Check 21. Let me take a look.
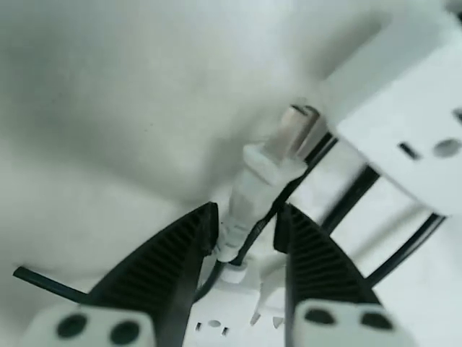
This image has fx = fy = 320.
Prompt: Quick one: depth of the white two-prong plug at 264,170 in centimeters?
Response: 10.1 cm or so.

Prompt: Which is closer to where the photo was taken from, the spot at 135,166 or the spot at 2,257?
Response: The spot at 135,166 is closer to the camera.

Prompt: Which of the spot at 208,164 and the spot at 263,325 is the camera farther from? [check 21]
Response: It's the spot at 263,325.

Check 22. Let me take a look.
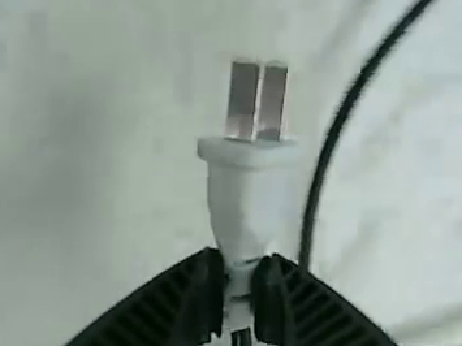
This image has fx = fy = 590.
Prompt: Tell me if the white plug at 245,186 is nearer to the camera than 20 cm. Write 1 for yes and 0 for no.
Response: 1

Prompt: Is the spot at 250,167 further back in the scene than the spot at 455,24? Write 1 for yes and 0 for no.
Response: 0

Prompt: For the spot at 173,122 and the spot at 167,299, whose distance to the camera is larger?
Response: My answer is the spot at 173,122.

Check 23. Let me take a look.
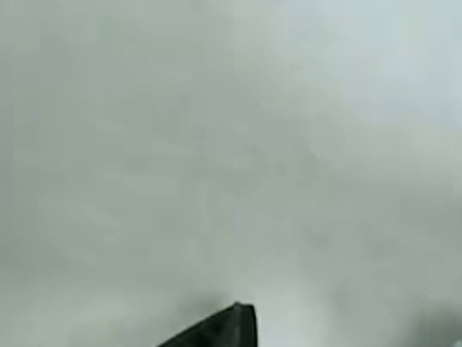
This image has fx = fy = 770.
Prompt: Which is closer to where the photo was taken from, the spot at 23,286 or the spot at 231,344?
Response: That's the spot at 231,344.

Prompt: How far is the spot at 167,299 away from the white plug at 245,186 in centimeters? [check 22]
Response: Approximately 3.1 cm.

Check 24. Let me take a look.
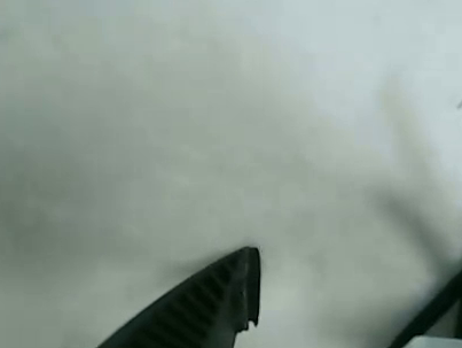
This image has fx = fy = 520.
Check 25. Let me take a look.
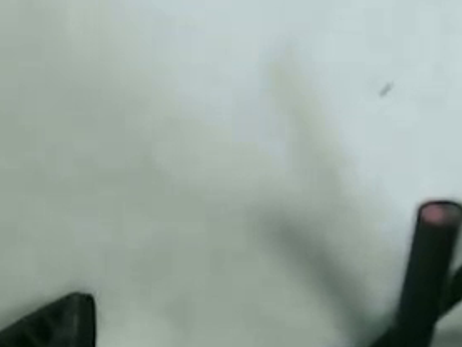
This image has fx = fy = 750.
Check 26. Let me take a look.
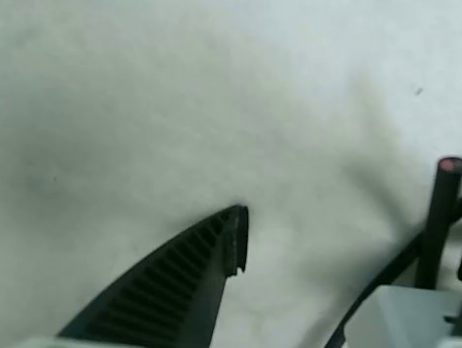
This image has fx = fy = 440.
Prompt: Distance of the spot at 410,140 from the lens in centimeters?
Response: 11.3 cm or so.

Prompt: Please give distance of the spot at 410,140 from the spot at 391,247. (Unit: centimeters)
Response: Close to 3.3 cm.

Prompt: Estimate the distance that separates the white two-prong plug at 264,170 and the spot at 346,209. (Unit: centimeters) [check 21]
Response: About 4.0 cm apart.

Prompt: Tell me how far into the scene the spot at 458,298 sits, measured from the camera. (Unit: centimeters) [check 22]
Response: Approximately 18.5 cm.

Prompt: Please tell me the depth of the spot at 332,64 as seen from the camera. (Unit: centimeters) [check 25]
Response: Somewhere near 11.5 cm.

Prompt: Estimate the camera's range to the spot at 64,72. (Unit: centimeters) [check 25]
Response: Roughly 11.1 cm from the viewpoint.

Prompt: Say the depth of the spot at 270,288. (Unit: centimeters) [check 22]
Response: 12.0 cm.

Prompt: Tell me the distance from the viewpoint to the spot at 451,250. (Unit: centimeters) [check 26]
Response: It's roughly 12.7 cm from the lens.

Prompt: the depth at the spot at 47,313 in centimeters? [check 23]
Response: About 14.4 cm.

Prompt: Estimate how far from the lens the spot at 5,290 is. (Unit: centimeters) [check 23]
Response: Close to 14.4 cm.

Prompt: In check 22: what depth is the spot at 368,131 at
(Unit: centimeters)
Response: 17.7 cm.

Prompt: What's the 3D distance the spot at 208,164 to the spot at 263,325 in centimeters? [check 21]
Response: My estimate is 11.0 cm.

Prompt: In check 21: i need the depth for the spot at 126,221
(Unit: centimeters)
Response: About 13.3 cm from the camera.

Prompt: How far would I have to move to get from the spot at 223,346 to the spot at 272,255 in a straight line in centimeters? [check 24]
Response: Close to 2.8 cm.

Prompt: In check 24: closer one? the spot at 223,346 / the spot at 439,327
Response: The spot at 223,346 is nearer the lens.

